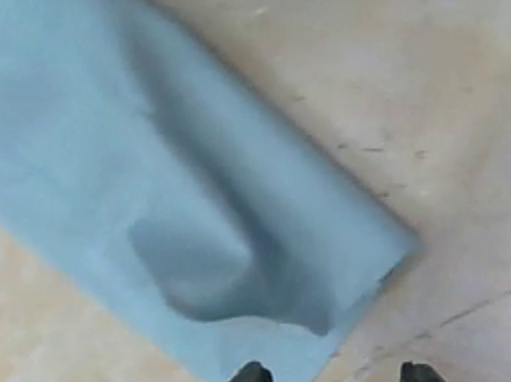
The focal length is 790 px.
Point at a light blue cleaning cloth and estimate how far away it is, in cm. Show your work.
Location: (49, 91)
Opposite edges: (48, 259), (208, 50)
Size in the image = √((208 - 48)² + (259 - 50)²) = 263 px
Physical size ≈ 6.9 cm
Depth = focal length · physical size / size in the image = 790 · 6.9 / 263 = 20.7 cm
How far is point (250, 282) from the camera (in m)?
0.18
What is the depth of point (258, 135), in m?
0.20
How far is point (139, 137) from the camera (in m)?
0.20
